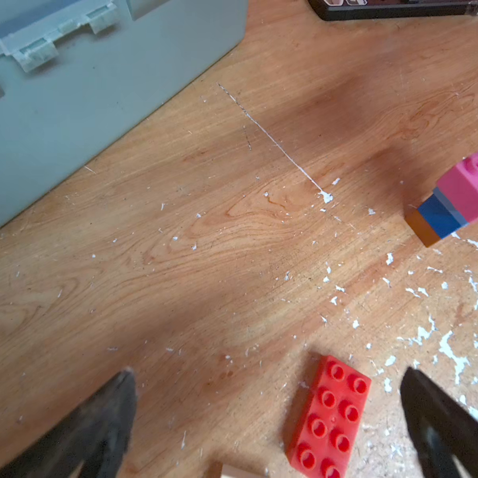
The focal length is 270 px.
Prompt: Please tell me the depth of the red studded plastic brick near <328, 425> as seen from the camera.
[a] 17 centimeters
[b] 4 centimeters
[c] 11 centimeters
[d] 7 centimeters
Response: a

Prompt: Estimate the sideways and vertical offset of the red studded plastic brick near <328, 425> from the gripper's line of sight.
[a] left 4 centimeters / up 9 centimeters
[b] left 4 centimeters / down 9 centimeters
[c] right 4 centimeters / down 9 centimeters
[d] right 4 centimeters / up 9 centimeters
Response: c

